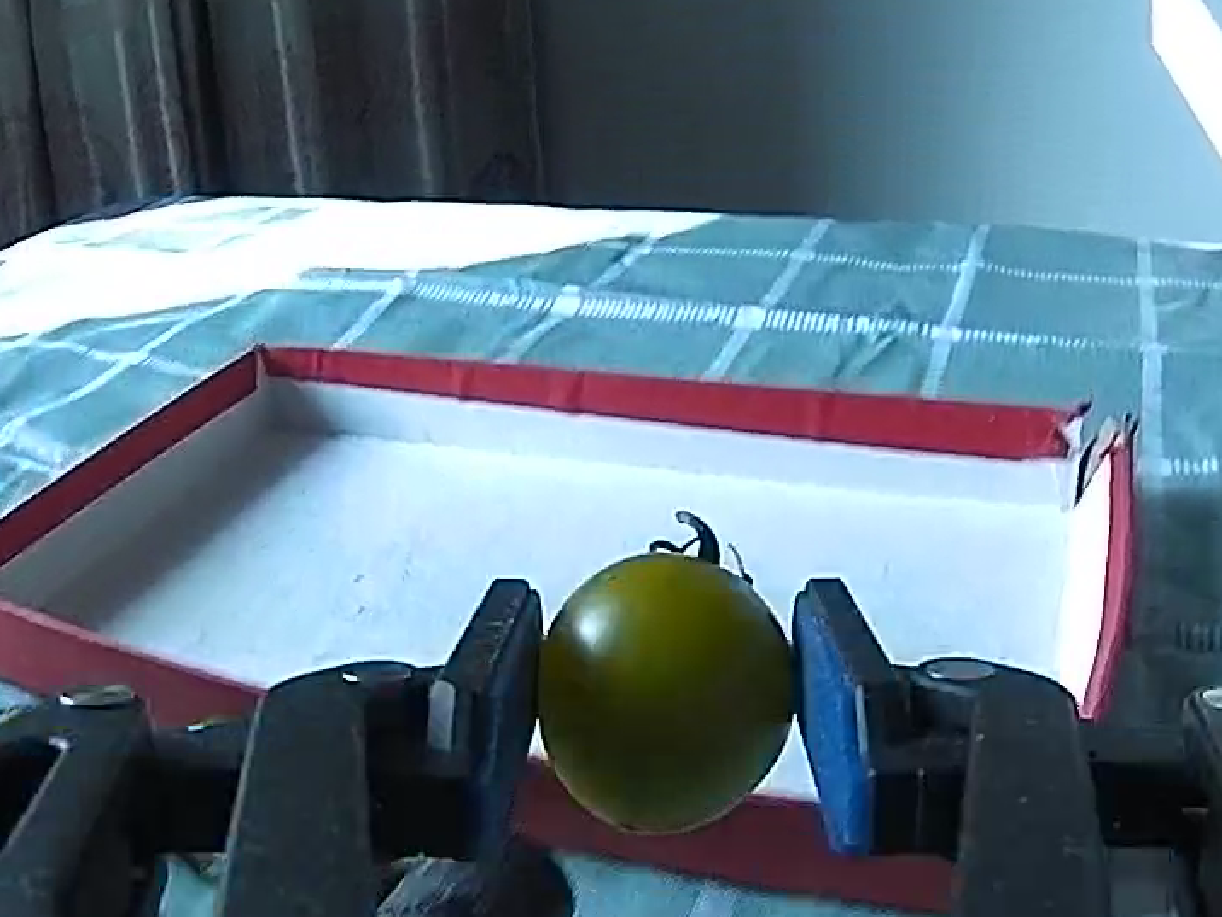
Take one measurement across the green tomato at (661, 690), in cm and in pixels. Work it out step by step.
Physical size ≈ 2.8 cm
Opposite edges: (581, 584), (741, 797)
Apparent size = √((741 - 581)² + (797 - 584)²) = 266 px
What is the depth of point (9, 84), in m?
0.982
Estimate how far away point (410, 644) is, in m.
0.352
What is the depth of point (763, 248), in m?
0.682
